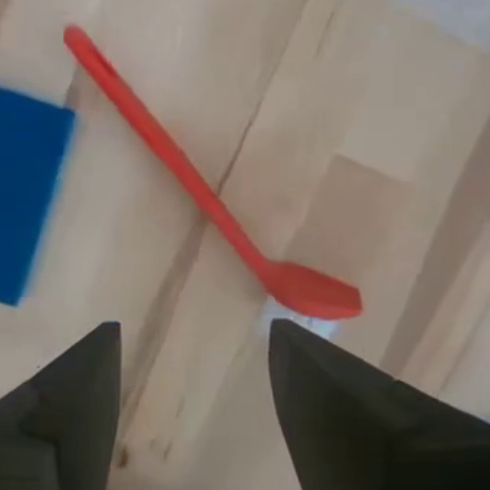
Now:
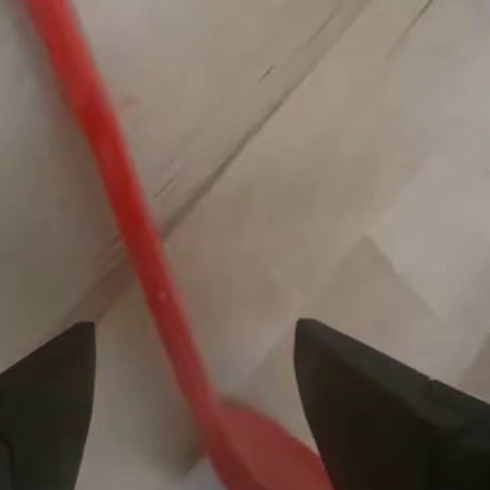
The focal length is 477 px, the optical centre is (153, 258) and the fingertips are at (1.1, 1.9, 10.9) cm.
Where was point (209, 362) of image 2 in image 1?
[260, 246]
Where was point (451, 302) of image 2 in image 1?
[414, 172]
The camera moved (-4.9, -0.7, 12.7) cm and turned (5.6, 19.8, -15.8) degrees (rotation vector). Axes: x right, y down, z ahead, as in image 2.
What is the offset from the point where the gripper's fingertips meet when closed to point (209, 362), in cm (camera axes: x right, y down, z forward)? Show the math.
Match in image 1: (260, 246)
Lens distortion: small
Corrected for the turn = (260, 246) rotated by (-5.6, -19.8, 15.8) degrees = (88, 299)
Shift in x = 88 − 209 = -121 px
Pixels from centre = 88 − 153 = -65 px
Depth = (focal length × move right − pixels from centre × move ahead) ÷ shift = (477 × (-4.9) − (-65) × 12.7) ÷ (-121) = (-2337.3 − (-825.5)) ÷ (-121) = -1511.8 ÷ (-121) = 12.5 cm
Right of the camera = (x − centre x) × depth ÷ focal length = (209 − 153) × 12.5 ÷ 477 = 1.5 cm
Down from the camera = (y − centre y) × depth ÷ focal length = (362 − 258) × 12.5 ÷ 477 = 2.7 cm
Offset = (right, down, depth) − fingertips = (1.5, 2.7, 12.5) − (1.1, 1.9, 10.9) = (0.4, 0.8, 1.6) cm
Between the fingers? maybe
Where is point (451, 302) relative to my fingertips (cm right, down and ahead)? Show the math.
Match in image 1: (414, 172)
Lens distortion: small
Corrected for the turn = (414, 172) rotated by (-5.6, -19.8, 15.8) degrees = (234, 270)
Shift in x = 234 − 451 = -217 px
Pixels from centre = 234 − 153 = 81 px
Depth = (focal length × move right − pixels from centre × move ahead) ÷ shift = (477 × (-4.9) − 81 × 12.7) ÷ (-217) = (-2337.3 − 1028.7) ÷ (-217) = -3366 ÷ (-217) = 15.5 cm
Right of the camera = (x − centre x) × depth ÷ focal length = (451 − 153) × 15.5 ÷ 477 = 9.7 cm
Down from the camera = (y − centre y) × depth ÷ focal length = (302 − 258) × 15.5 ÷ 477 = 1.4 cm
Offset = (right, down, depth) − fingertips = (9.7, 1.4, 15.5) − (1.1, 1.9, 10.9) = (8.6, -0.5, 4.6) cm
Between the fingers? no
